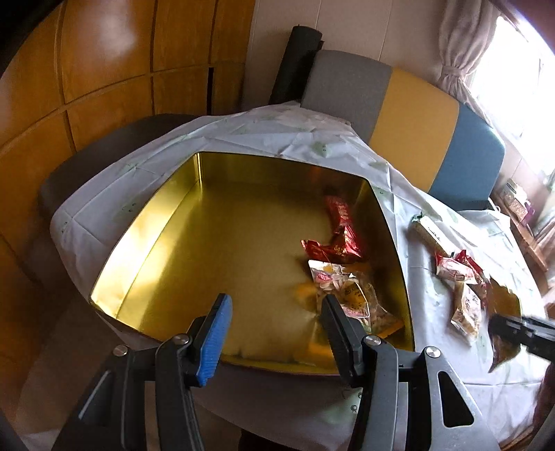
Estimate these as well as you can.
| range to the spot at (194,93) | 0.813 meters. |
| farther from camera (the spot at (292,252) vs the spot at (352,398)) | The spot at (292,252). |
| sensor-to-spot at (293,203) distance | 0.313 meters. |
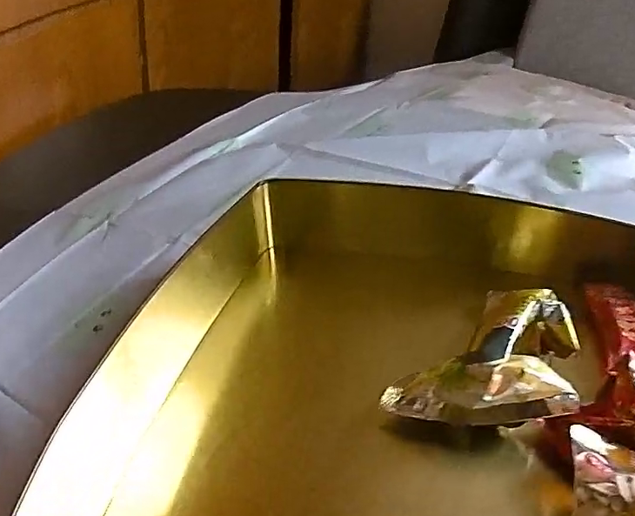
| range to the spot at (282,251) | 0.366 meters. |
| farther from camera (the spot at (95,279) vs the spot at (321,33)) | The spot at (321,33). |
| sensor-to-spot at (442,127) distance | 0.553 meters. |
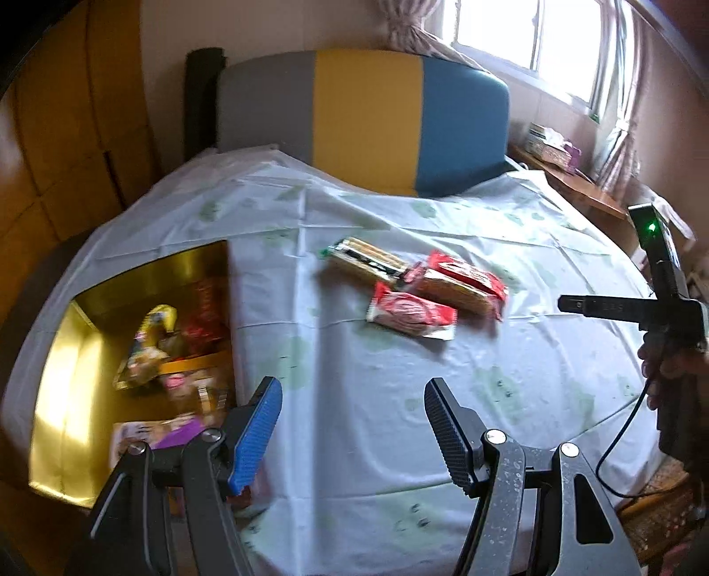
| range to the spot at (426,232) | 0.389 meters. |
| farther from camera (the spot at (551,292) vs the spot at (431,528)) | The spot at (551,292). |
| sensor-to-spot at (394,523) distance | 0.151 meters. |
